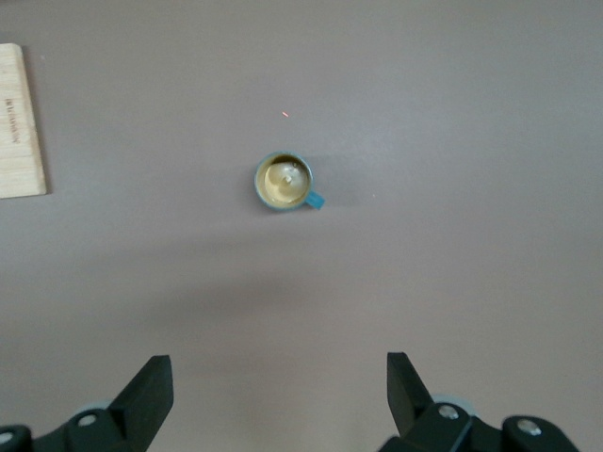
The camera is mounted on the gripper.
Distance of the cup at (x=285, y=182) from camera < 0.9 meters? Answer yes or no. -> yes
What's the z-distance of point (x=543, y=346) from the camera? A rough figure will do. -> approximately 0.63 meters
So how far is point (x=545, y=88) from the cup at (x=285, y=182)? A rough figure will do. -> approximately 0.45 meters
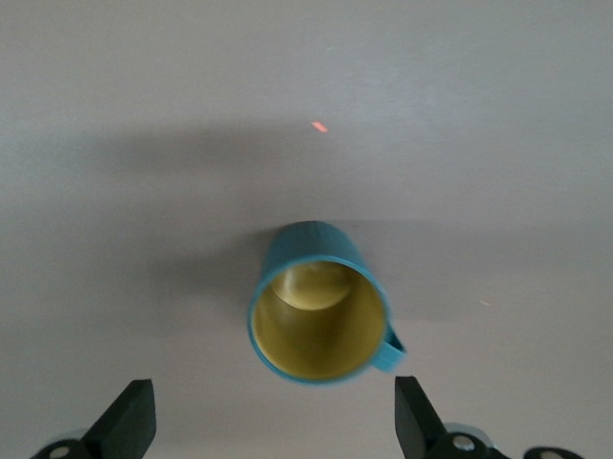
Distance of the cup at (x=314, y=313) from camera < 0.5 meters? Answer yes or no. -> yes
What's the z-distance of point (x=572, y=253) from the camera? A rough figure will do. -> approximately 0.33 meters
So how far is the cup at (x=314, y=313) from point (x=343, y=302)? A rough figure will do. -> approximately 0.03 meters
